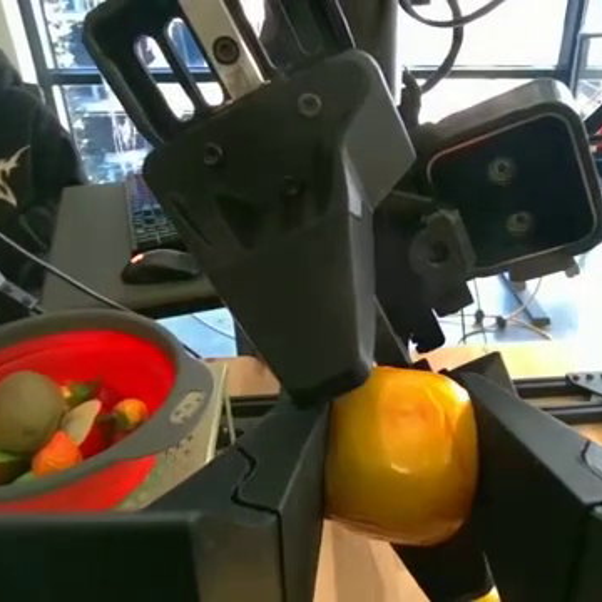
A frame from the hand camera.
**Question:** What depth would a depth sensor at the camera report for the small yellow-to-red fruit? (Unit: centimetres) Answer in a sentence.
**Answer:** That's 8 centimetres.

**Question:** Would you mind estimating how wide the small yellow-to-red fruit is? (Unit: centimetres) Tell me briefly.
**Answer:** Best guess: 2 centimetres.

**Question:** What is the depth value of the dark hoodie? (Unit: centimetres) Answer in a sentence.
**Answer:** It's roughly 134 centimetres from the lens.

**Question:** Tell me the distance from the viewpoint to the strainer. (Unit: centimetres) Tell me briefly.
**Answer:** About 36 centimetres.

